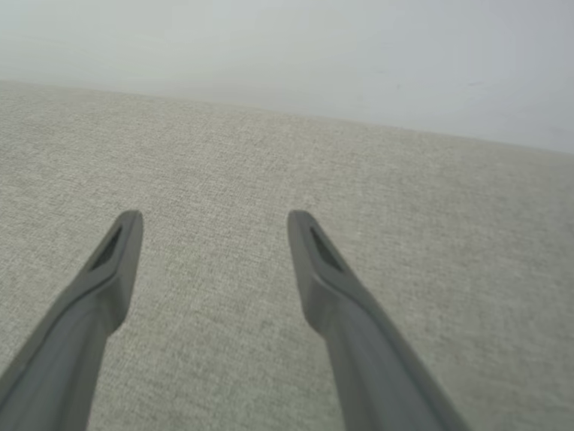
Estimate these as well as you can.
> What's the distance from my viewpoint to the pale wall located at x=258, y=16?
approximately 40 centimetres
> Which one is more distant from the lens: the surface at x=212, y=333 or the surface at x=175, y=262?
the surface at x=175, y=262
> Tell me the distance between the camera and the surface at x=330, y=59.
approximately 41 centimetres
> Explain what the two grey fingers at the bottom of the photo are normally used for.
They are used for grasping and holding objects.
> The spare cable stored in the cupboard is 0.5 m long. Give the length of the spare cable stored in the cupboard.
0.5 m
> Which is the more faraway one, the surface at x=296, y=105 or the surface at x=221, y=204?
the surface at x=296, y=105
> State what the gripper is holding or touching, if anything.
The gripper isn't holding anything between its fingers.
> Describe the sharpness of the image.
Slightly soft and grainy
